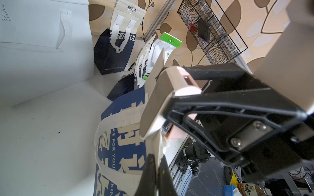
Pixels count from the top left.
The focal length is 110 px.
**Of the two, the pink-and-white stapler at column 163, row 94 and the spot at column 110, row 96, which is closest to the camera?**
The pink-and-white stapler at column 163, row 94, it seems.

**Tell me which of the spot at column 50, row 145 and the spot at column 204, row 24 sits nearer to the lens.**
The spot at column 50, row 145 sits closer.

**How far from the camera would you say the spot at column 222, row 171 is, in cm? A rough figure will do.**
75 cm.

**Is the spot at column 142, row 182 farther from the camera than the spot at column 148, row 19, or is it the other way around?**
The spot at column 148, row 19 is further.

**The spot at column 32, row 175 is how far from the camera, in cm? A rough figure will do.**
The spot at column 32, row 175 sits about 25 cm away.

